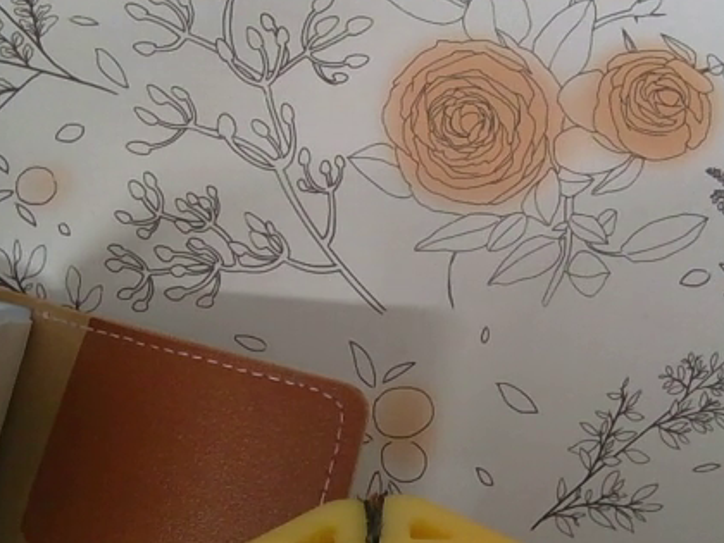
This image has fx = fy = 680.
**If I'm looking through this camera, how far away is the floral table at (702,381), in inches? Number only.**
5.6

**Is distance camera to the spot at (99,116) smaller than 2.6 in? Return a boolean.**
false

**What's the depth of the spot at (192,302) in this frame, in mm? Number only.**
145

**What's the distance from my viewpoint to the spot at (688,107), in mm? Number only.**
151

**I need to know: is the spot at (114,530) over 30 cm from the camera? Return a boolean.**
false

